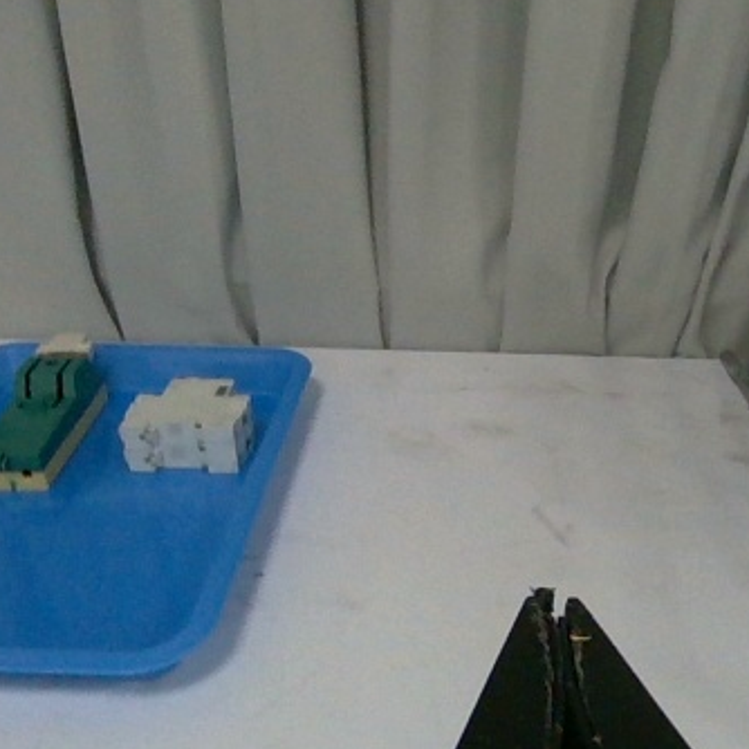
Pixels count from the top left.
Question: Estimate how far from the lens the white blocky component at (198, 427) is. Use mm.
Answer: 581 millimeters.

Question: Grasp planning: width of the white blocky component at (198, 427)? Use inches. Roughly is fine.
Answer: 3 inches.

